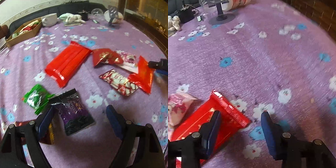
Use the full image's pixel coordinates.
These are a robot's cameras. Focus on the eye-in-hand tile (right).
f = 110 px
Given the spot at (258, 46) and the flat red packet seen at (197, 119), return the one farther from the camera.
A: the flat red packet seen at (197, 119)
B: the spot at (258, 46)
B
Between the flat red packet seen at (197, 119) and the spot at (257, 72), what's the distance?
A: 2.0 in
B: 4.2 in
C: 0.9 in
B
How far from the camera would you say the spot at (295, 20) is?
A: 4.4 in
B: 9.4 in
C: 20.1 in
B
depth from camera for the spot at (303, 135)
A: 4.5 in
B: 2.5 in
A
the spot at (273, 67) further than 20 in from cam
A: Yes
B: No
B
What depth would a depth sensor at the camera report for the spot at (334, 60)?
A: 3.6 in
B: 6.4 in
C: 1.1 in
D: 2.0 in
B
